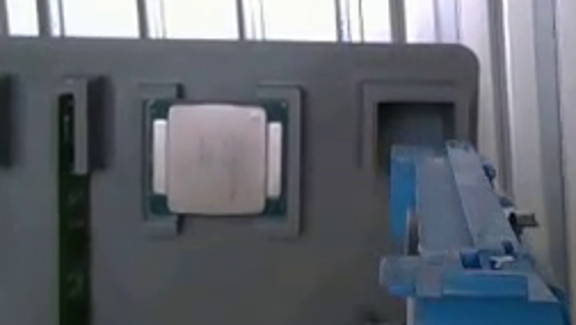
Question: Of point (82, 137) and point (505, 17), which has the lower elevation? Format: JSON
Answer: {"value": "point (505, 17)"}

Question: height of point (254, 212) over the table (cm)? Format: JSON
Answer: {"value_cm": 1.9}

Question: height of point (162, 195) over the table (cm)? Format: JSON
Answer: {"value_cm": 1.8}

